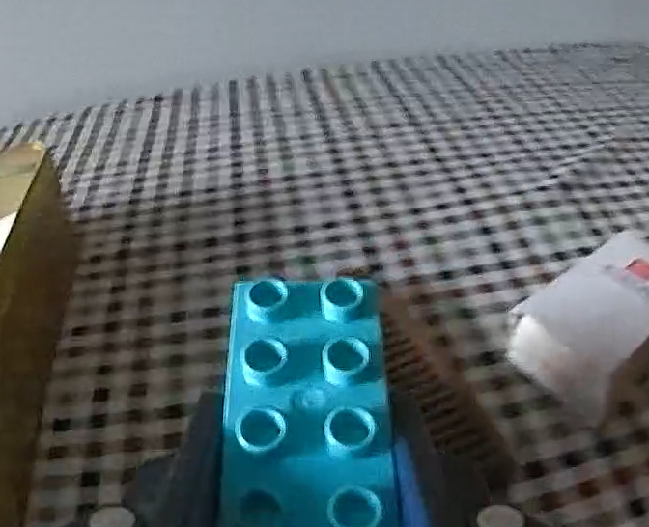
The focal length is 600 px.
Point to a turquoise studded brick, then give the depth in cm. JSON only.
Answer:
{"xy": [308, 432], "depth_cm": 10.1}

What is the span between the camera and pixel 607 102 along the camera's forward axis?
376 millimetres

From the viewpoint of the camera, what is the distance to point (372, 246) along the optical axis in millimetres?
253

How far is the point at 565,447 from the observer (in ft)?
0.547

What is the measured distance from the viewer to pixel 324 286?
12.0 centimetres

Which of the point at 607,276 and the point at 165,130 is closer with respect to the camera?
the point at 607,276

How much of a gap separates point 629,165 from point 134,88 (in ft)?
1.133

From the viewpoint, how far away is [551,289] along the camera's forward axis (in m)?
0.188

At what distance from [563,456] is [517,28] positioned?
0.400 m

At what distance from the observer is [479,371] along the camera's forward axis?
0.194 meters

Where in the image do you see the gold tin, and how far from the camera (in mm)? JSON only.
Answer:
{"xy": [4, 336], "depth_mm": 163}

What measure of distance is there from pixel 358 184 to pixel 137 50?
0.724 feet

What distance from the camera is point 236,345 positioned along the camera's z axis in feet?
0.374

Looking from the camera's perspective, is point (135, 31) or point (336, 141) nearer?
point (336, 141)

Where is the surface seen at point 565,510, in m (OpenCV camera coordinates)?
(0.070, 0.071, 0.150)

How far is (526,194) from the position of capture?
0.276m

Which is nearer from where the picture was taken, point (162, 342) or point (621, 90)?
point (162, 342)

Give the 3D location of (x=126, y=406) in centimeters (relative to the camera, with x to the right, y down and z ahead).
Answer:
(-6.7, 4.9, 18.8)

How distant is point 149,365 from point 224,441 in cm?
11.3
